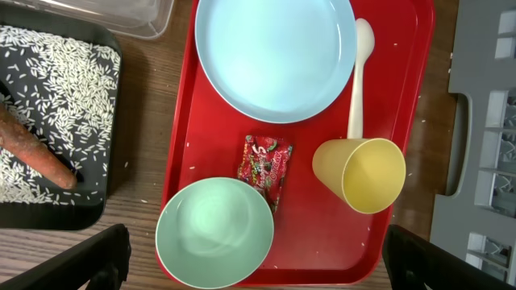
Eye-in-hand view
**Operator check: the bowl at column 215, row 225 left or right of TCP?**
left

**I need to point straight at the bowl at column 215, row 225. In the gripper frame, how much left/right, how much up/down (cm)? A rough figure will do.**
5 left, then 15 down

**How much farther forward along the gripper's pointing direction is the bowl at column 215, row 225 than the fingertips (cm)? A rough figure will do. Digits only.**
16

